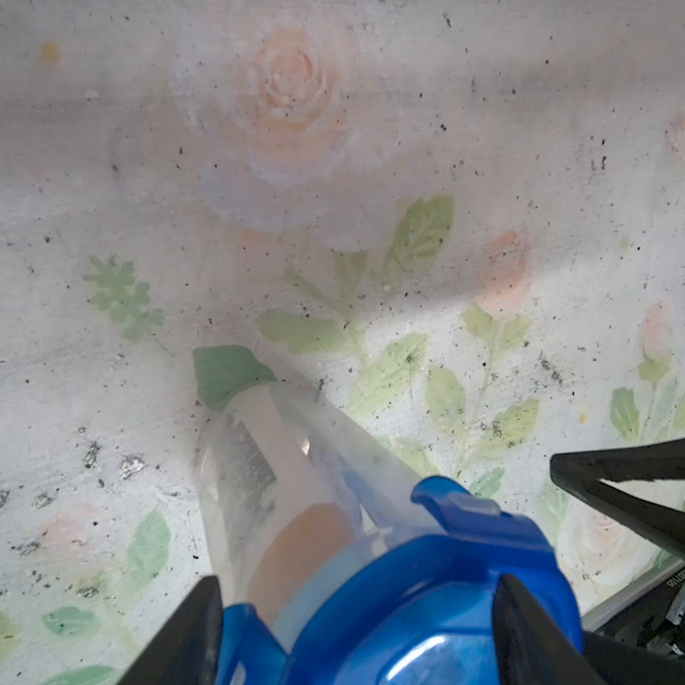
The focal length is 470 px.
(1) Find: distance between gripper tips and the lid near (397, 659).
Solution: About 0.5 inches
